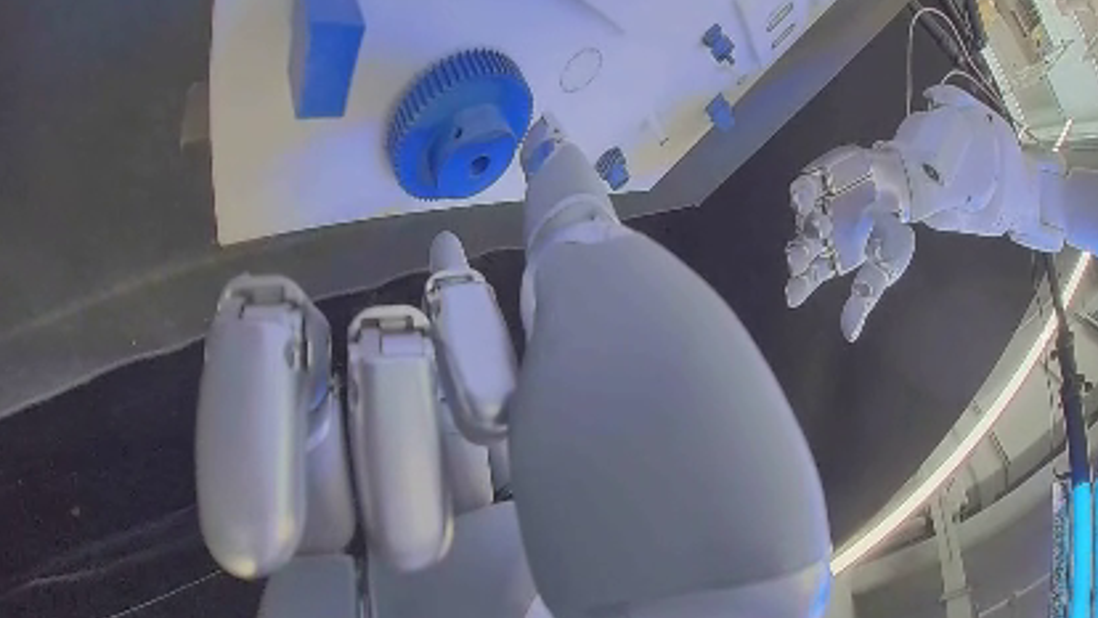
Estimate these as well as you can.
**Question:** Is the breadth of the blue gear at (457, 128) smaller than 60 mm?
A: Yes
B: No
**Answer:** A

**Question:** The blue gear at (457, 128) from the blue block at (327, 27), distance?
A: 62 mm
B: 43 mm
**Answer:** A

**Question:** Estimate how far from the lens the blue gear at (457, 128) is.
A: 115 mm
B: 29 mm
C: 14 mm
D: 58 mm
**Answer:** A

